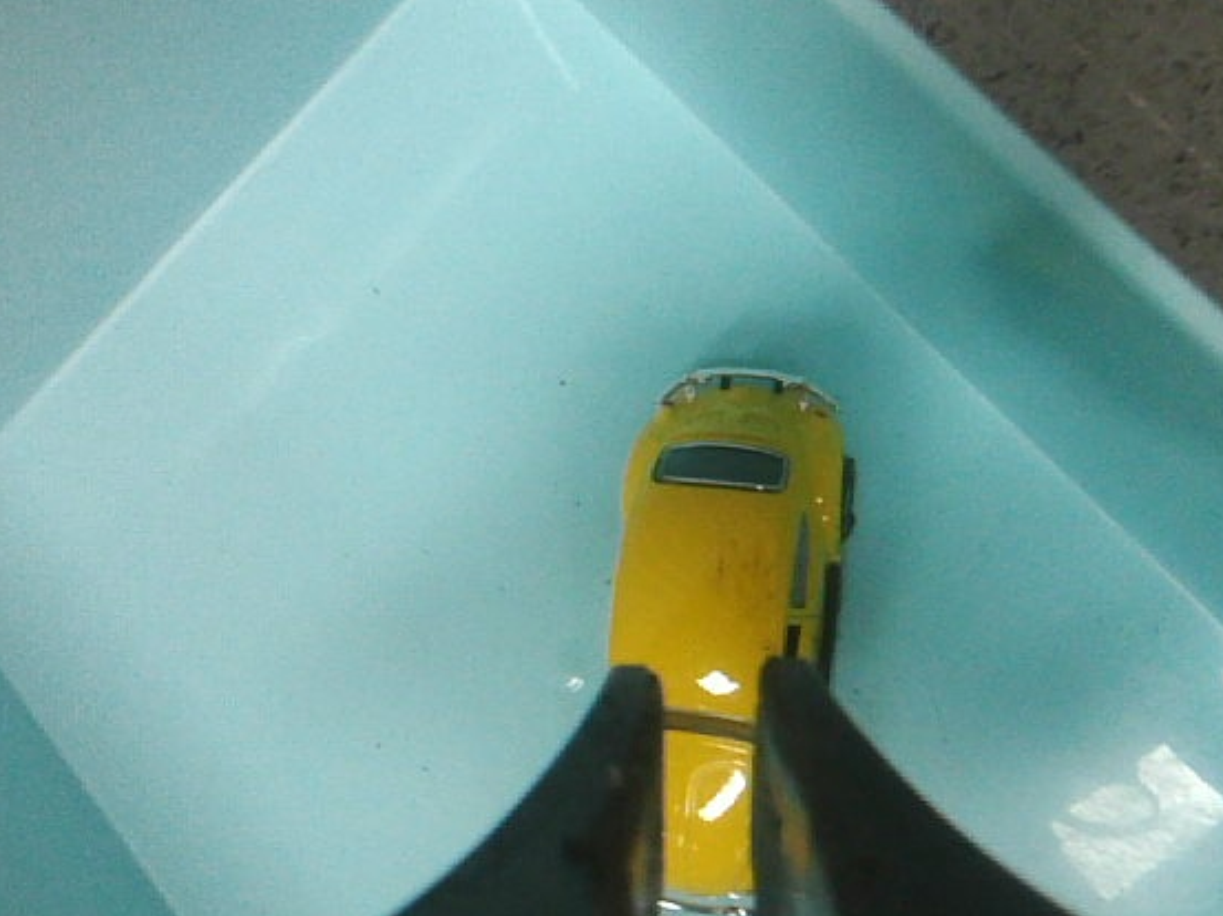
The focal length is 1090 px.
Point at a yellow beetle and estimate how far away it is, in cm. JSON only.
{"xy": [733, 607], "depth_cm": 19.5}
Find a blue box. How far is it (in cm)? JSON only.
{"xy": [277, 507], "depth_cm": 26.2}
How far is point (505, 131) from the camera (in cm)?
25.8
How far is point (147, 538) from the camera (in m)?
0.268
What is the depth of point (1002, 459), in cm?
23.0
